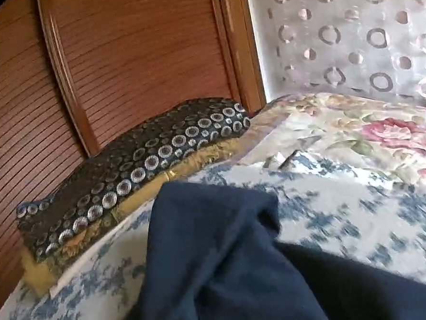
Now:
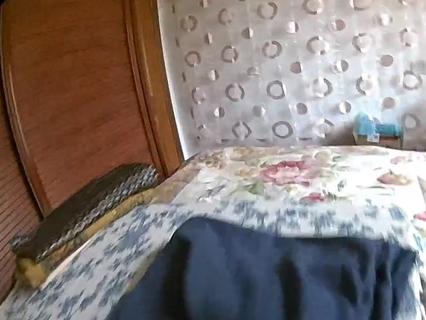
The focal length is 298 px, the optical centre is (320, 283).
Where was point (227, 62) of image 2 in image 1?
[321, 1]
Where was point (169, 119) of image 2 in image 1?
[251, 57]
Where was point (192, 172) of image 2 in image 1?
[279, 116]
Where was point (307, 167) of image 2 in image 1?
[420, 131]
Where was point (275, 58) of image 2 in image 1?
[379, 4]
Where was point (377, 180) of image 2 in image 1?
out of view
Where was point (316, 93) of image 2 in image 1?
[422, 49]
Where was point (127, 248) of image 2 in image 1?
hidden
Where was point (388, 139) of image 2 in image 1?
out of view
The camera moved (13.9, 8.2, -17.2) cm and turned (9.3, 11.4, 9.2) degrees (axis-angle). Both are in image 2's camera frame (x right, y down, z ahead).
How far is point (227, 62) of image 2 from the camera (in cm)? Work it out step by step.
Match in image 1: (321, 1)
Lens distortion: too large to triangulate
Estimated depth: about 158.0 cm
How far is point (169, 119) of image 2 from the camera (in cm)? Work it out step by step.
Match in image 1: (251, 57)
Lens distortion: too large to triangulate
Estimated depth: about 180.0 cm
